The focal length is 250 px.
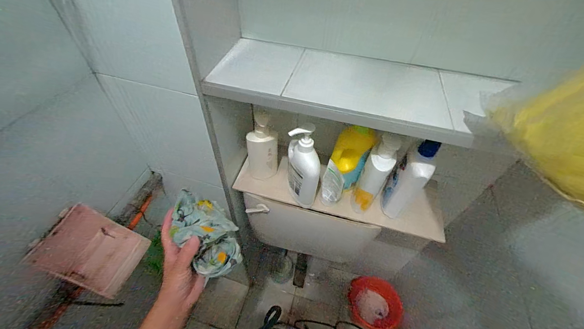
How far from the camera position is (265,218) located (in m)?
1.214

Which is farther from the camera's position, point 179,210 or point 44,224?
point 44,224

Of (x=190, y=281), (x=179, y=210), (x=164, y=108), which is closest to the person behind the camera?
(x=190, y=281)

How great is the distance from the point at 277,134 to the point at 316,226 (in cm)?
80.3

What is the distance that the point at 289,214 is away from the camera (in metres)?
1.274

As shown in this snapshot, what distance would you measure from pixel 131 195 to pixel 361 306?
116.6cm

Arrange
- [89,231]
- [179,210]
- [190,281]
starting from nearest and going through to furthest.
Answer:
[190,281] → [179,210] → [89,231]

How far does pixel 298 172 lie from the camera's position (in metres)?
0.612

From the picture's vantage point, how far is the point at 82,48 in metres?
0.484

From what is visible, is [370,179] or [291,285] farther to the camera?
[291,285]

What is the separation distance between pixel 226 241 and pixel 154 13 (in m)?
0.634

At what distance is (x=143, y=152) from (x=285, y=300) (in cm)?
112.2

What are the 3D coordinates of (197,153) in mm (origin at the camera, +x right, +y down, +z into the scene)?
(-336, -41, 896)

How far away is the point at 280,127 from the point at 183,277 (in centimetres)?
39.9

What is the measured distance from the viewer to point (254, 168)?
28.76 inches

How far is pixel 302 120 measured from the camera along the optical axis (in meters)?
0.614

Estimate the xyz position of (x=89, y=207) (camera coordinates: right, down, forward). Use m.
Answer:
(-0.466, 0.099, 0.578)

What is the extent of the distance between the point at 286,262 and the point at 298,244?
177 mm

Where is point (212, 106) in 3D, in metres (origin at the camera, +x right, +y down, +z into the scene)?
(-0.166, -0.121, 0.525)

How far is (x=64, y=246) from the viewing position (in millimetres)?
537

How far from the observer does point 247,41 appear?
57.6cm

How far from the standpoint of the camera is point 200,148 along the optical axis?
906 millimetres

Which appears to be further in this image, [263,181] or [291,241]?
[291,241]
